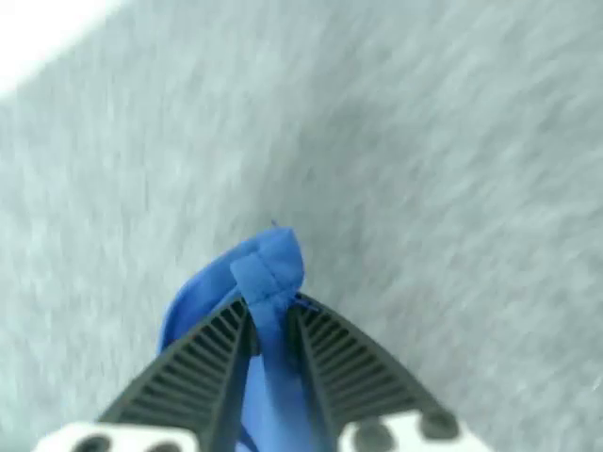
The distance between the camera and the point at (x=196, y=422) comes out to 8.1 centimeters.
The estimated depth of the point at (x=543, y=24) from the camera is 28.9 centimeters.
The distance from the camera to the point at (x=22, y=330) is 30.8 centimeters.
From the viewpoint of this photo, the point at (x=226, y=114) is 31.1 centimeters away.
